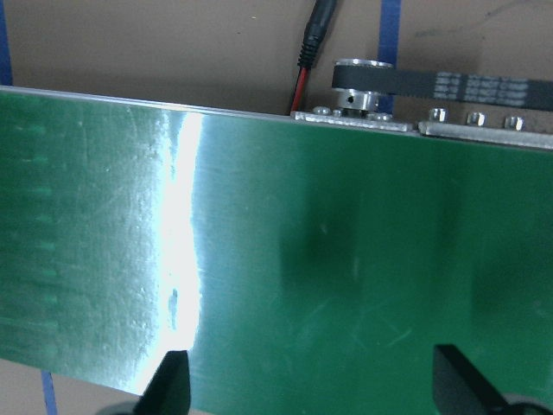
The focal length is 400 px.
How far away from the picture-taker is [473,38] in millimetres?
205

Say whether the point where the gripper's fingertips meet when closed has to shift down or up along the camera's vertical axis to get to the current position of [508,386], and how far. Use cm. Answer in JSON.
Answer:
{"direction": "down", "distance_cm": 1.9}

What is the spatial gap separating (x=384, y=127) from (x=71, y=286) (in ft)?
0.573

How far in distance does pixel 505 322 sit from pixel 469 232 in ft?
0.140

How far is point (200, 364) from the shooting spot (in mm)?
202

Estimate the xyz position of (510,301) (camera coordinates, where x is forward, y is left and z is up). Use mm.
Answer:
(163, -94, -40)

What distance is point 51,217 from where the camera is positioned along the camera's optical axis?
20.1cm

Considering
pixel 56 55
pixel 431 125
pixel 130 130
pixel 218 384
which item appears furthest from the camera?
pixel 56 55

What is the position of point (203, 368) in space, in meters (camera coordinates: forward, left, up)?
(0.203, 0.040, -0.083)

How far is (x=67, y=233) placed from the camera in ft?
0.658

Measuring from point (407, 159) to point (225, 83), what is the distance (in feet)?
0.412

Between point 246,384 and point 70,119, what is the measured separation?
6.03 inches

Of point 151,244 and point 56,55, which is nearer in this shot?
point 151,244

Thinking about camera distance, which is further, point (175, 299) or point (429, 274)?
point (175, 299)

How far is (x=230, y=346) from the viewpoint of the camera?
0.645ft

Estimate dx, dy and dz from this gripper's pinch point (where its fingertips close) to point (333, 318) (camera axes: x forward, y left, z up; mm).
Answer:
(22, -13, 8)

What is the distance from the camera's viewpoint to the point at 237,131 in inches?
6.70

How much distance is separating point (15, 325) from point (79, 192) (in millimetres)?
94

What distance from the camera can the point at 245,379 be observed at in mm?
199

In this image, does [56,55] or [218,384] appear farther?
[56,55]

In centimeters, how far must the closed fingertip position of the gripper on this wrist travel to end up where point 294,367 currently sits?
3.7

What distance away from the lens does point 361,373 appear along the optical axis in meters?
0.185

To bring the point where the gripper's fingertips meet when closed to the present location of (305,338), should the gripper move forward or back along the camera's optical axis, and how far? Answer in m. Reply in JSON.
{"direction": "forward", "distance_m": 0.028}

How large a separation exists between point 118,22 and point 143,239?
0.455ft

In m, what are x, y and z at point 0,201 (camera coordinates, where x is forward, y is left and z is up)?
(0.205, 0.145, 0.002)

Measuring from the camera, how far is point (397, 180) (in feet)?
0.529

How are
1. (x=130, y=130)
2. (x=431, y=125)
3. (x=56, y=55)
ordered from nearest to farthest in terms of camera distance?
(x=431, y=125) < (x=130, y=130) < (x=56, y=55)
